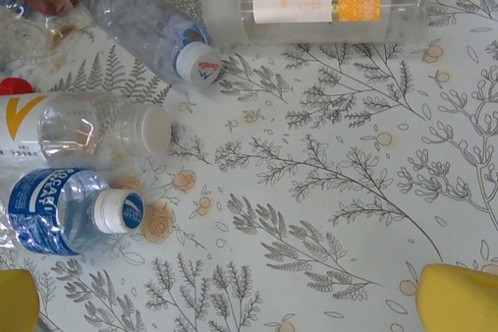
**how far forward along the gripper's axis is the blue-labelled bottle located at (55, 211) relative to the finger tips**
0.143 metres

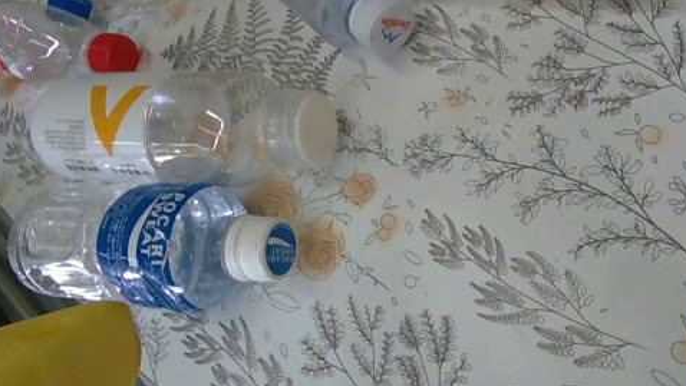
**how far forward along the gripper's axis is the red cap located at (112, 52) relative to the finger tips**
0.304 metres

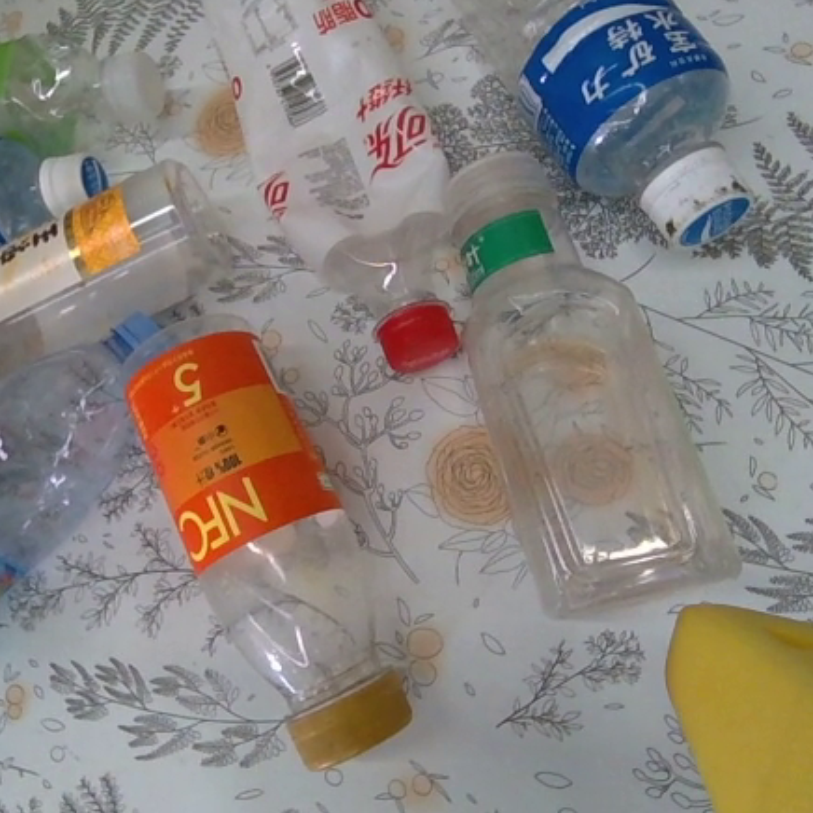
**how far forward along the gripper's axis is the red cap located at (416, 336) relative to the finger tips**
0.188 metres

